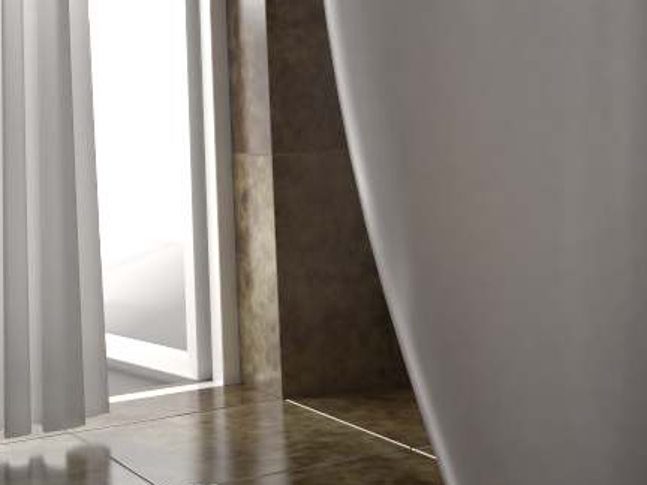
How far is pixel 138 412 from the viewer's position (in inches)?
78.8

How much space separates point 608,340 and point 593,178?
16cm

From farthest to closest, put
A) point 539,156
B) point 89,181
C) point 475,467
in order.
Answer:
1. point 89,181
2. point 475,467
3. point 539,156

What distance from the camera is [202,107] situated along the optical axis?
7.12 feet

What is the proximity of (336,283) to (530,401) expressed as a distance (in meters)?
0.77

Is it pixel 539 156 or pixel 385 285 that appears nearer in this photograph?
pixel 539 156

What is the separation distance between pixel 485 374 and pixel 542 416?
64 millimetres

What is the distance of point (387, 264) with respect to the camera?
4.65ft

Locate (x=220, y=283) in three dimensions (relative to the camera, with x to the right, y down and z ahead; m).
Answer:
(-0.16, 0.06, 2.15)

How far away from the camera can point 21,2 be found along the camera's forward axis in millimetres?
1749

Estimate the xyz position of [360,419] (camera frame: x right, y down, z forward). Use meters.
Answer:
(0.05, 0.23, 1.92)

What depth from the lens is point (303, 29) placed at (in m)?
2.03

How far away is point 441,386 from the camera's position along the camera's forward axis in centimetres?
140

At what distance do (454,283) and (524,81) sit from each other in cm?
22

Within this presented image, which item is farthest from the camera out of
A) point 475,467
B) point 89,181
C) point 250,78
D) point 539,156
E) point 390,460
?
point 250,78

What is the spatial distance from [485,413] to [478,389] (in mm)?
24

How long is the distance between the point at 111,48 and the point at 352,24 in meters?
1.10

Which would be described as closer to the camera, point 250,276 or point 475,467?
point 475,467

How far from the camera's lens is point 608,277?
131 centimetres

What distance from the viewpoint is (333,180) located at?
6.82 feet

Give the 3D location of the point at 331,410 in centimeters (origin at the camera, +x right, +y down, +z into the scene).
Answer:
(1, 23, 198)

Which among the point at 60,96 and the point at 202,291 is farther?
the point at 202,291

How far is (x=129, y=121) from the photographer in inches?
91.8
